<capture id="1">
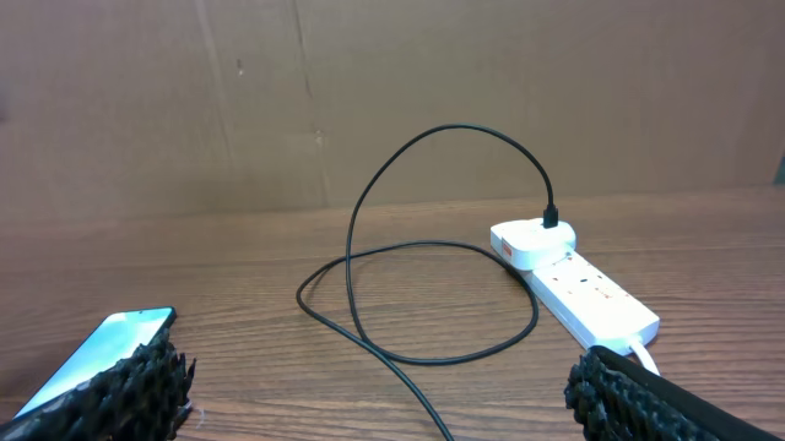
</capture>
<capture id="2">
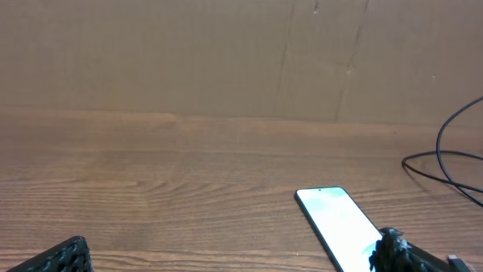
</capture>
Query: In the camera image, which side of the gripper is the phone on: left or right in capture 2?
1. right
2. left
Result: 1
